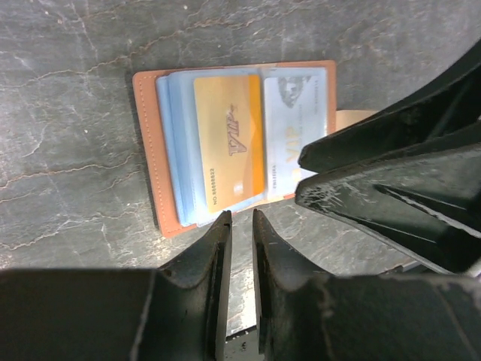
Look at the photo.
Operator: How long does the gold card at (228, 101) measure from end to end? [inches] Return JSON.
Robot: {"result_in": 3.4}
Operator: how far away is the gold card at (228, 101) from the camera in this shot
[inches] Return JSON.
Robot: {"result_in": 7.4}
